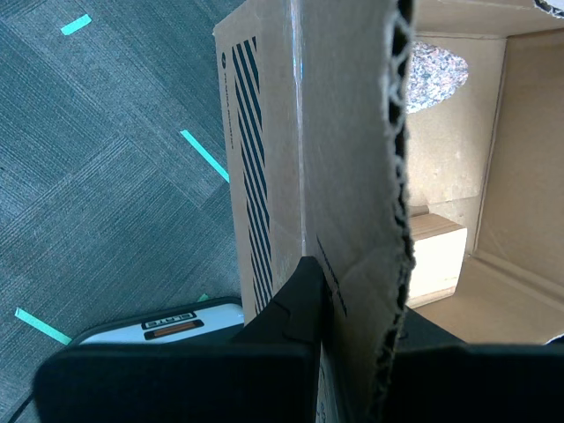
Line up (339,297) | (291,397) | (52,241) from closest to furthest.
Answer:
(291,397), (339,297), (52,241)

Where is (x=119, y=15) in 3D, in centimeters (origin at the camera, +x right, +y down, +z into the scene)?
(-15.2, -17.6, 30.6)

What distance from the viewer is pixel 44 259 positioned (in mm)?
292

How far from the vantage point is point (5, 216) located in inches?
10.90

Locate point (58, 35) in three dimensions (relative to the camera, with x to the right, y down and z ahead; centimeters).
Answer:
(-19.3, -14.8, 28.6)

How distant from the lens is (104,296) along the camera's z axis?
0.318 metres

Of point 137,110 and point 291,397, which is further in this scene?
point 137,110

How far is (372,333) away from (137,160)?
31.2cm

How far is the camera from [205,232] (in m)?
0.359

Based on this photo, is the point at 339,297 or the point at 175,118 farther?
the point at 175,118

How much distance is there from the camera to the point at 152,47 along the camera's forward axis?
1.052ft

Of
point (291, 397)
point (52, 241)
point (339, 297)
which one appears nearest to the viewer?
point (291, 397)

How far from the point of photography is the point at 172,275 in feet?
1.136

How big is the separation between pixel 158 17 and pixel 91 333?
29.6 cm

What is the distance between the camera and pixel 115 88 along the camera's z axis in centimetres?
30.9

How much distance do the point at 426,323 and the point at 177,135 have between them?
0.320 metres

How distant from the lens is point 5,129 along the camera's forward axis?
0.898 feet

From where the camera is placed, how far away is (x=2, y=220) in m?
0.276

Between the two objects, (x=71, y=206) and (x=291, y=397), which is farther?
(x=71, y=206)

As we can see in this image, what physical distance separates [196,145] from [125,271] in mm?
138

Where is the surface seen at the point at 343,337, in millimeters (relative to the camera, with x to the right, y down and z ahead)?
(12, 29, 82)

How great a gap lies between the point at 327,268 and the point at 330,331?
1.7cm

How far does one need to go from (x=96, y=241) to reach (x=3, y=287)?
75 millimetres
